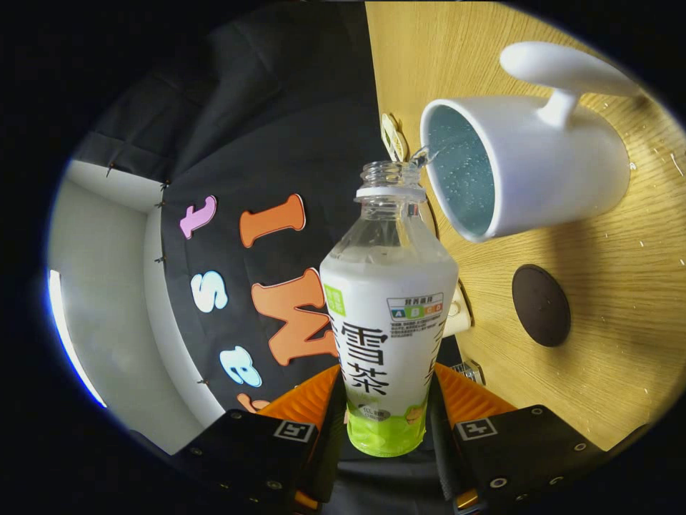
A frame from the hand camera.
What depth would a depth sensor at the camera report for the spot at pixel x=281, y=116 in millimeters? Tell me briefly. 948 mm or so.
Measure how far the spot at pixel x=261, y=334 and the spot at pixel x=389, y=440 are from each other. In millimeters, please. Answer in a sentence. It's about 872 mm.
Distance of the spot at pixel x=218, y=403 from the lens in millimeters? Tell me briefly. Looks like 962 mm.
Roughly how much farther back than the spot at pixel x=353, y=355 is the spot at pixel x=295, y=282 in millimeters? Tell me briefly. 739 mm, approximately.
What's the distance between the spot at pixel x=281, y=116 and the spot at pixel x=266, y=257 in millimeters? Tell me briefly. Close to 804 mm.
